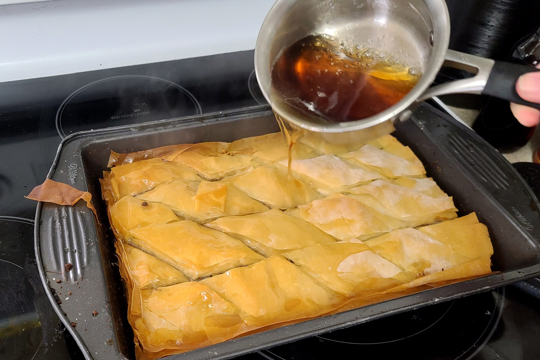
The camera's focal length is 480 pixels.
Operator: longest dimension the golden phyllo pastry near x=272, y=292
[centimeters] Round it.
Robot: 11
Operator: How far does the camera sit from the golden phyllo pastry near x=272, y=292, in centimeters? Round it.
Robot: 38
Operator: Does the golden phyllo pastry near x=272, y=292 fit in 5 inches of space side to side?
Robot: yes
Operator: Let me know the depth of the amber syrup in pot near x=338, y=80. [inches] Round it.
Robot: 15
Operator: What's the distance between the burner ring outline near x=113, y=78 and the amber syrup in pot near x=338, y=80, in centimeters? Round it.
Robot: 28
